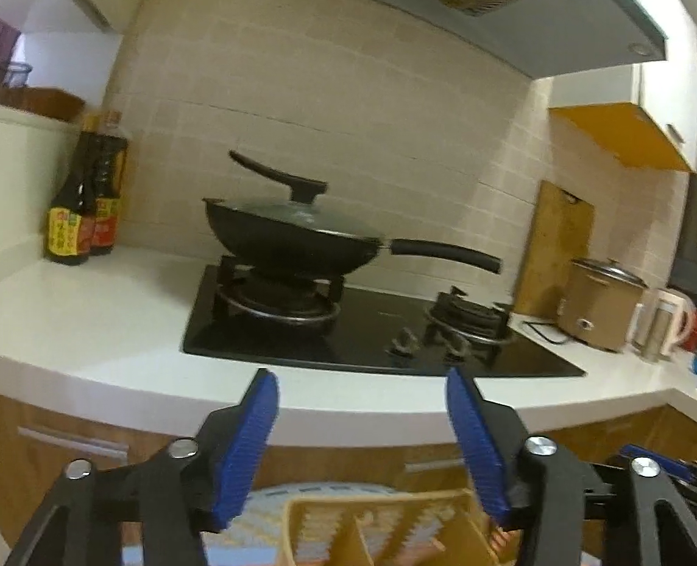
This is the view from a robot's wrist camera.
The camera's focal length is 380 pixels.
Say which is nearer to the lens: the spot at pixel 251,280 or the spot at pixel 50,375. Tell me briefly.
The spot at pixel 50,375, I think.
Of the spot at pixel 233,158 and the spot at pixel 521,485, which is a longer way from the camera? Tell me briefly.
It's the spot at pixel 233,158.
How far is it from the spot at pixel 251,280 over to the spot at pixel 99,167? A rough figure will do. Tell me briefly.
I'd say 0.40 m.
The spot at pixel 392,144 is how far from the camera? A rough figure will do. Tell me briefly.
About 0.93 m.
Guess how far the spot at pixel 99,167 is from the lens. A rough figure will do. Tell me briefly.
I'd say 0.60 m.
depth from camera for the spot at pixel 609,423
A rough figure will do. Tell me briefly.
I'd estimate 0.62 m.
How far would I have to move to get from the spot at pixel 521,485 to the spot at pixel 392,144 in a straight line? A rough figure will do. Tell me briefly.
Around 0.95 m, point to point.
The spot at pixel 233,158 to the spot at pixel 50,375, how far? A rough figure will do. Tell me briefly.
That's roughly 0.44 m.
